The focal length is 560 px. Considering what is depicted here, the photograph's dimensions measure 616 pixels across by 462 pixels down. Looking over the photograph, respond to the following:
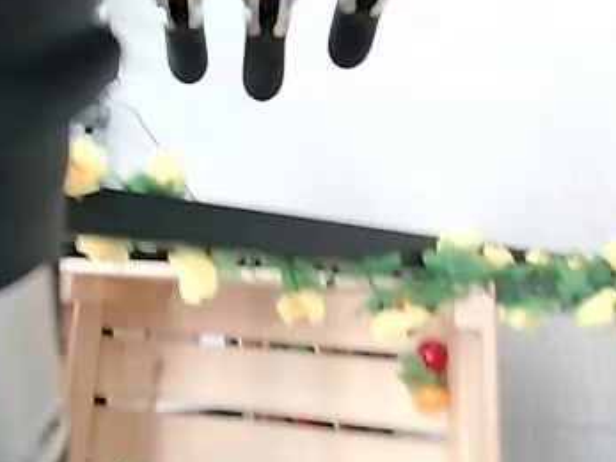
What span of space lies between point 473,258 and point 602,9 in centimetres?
63.5

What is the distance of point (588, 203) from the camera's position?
0.90 m

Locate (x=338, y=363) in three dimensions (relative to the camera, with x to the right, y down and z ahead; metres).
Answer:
(0.029, 0.140, 0.618)

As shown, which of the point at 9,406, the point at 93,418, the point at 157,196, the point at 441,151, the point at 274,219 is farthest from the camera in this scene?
the point at 441,151

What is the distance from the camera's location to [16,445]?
0.07 meters

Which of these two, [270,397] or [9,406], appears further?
[270,397]

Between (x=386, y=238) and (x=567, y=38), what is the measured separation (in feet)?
2.21

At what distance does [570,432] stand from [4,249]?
0.94m

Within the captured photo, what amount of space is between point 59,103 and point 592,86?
98.3 cm

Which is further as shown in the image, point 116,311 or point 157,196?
point 116,311

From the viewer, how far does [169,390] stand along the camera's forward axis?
1.987 feet

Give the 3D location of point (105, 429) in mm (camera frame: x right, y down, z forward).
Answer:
(-219, 217, 589)

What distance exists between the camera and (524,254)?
553 millimetres

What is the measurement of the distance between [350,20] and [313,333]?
0.49 meters

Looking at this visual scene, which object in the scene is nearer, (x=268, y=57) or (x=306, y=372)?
(x=268, y=57)

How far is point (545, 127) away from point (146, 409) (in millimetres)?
732

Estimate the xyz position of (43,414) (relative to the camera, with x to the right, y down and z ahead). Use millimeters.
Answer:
(-38, 27, 76)

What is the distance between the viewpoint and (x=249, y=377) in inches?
24.11

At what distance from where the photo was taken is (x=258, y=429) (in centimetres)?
60.0

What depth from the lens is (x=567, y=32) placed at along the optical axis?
3.153ft

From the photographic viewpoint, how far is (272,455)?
0.59 metres

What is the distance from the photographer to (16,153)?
0.06 meters

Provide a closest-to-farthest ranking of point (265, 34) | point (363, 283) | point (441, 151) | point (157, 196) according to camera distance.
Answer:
point (265, 34), point (157, 196), point (363, 283), point (441, 151)
